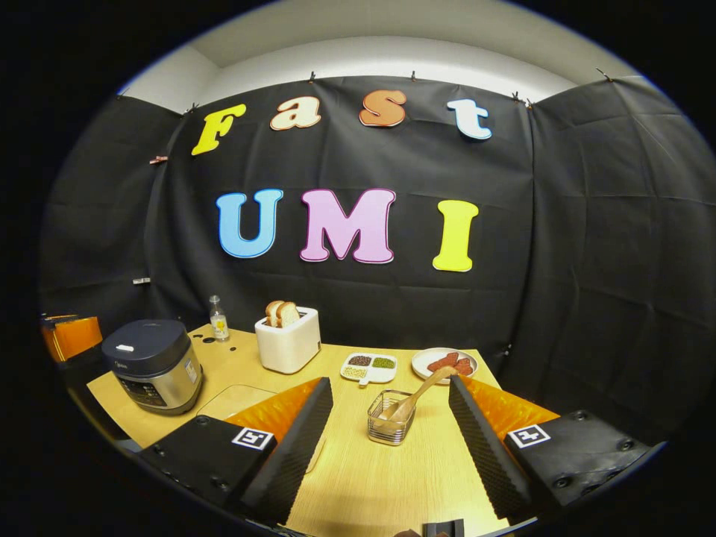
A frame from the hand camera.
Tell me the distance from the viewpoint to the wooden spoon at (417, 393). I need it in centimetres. roughly 36.0cm
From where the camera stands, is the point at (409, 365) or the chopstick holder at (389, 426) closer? the chopstick holder at (389, 426)
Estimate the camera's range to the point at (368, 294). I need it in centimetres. roughly 88.2cm
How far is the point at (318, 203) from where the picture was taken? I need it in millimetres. roughly 860mm
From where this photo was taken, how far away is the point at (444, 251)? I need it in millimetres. roughly 844mm
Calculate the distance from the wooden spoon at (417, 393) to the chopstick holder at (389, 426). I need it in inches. roughly 3.4in
